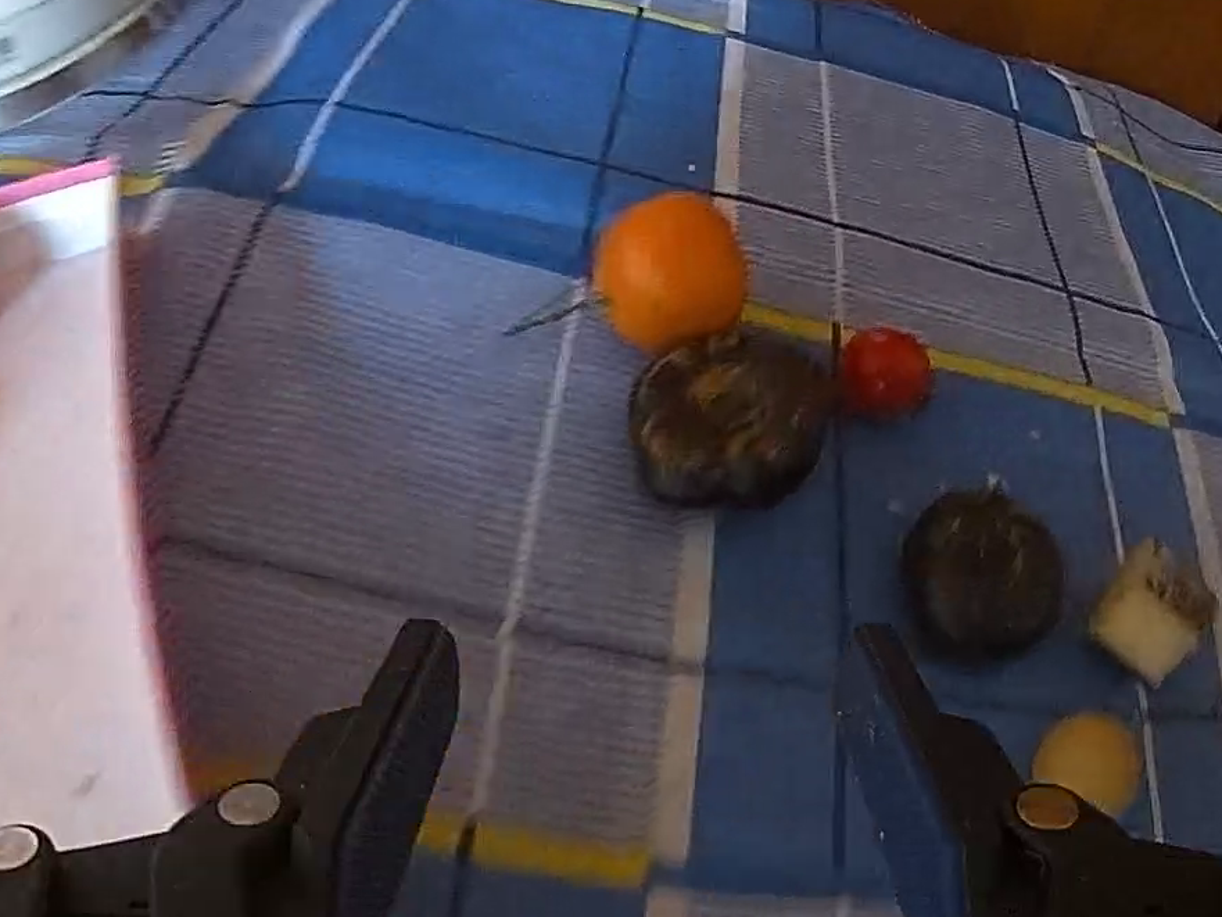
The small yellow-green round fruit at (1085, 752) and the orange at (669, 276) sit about 6 inches from each other.
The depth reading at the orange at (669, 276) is 8 inches.
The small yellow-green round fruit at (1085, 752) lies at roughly 7 inches from the camera.
